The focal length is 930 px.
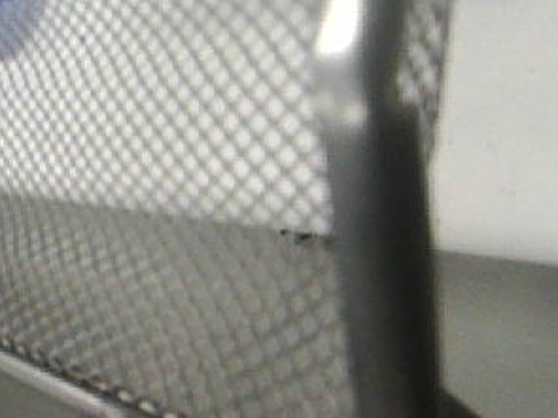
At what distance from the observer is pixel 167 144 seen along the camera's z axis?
28.5cm

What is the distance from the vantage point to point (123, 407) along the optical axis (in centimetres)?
13.2

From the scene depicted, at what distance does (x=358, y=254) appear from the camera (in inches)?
2.65

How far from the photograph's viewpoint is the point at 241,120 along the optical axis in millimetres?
255

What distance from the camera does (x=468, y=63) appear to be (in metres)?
0.21

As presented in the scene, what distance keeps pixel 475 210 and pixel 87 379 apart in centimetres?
9.2

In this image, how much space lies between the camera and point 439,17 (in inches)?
4.12

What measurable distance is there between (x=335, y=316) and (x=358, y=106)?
0.517ft

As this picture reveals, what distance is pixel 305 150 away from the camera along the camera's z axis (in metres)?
0.24

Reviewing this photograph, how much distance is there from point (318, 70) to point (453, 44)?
0.16 meters

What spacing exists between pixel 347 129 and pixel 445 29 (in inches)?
2.63

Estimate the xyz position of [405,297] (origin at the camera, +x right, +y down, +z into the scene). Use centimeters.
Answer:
(0.9, 0.6, 6.9)

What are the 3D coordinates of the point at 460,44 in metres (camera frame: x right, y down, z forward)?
(0.039, -0.036, 0.209)

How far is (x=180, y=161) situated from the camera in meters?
0.28

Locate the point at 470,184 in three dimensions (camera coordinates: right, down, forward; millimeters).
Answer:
(40, -5, 205)

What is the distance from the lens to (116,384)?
0.15 m

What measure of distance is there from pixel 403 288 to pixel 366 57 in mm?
18
